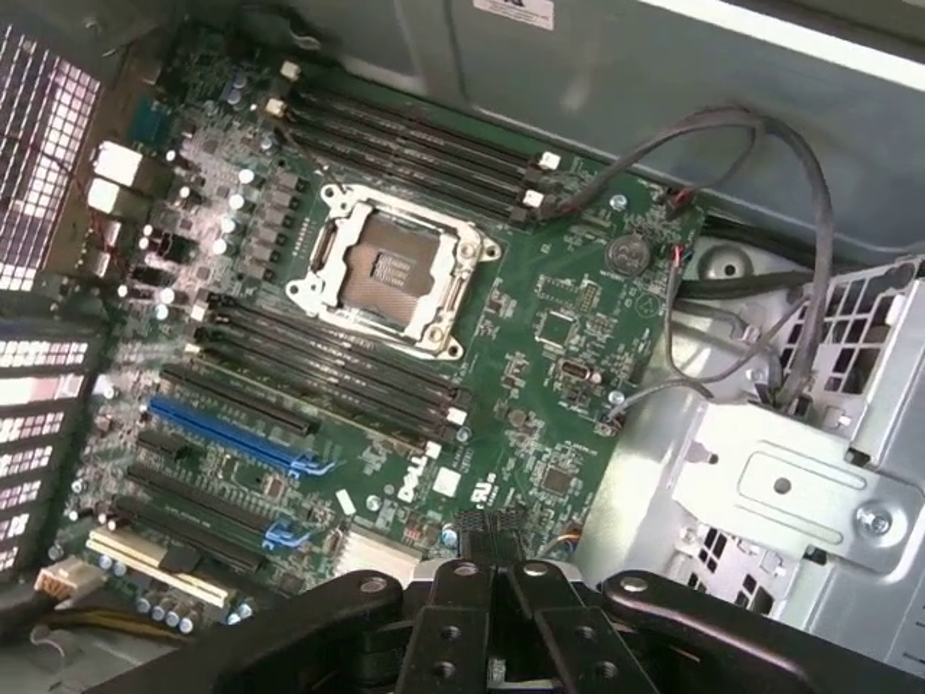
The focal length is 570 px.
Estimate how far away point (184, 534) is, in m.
0.315
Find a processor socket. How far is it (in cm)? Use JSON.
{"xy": [393, 263], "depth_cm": 30.5}
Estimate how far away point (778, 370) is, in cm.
28.4
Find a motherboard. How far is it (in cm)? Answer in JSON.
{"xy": [364, 354], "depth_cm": 30.4}
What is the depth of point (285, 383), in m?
0.309
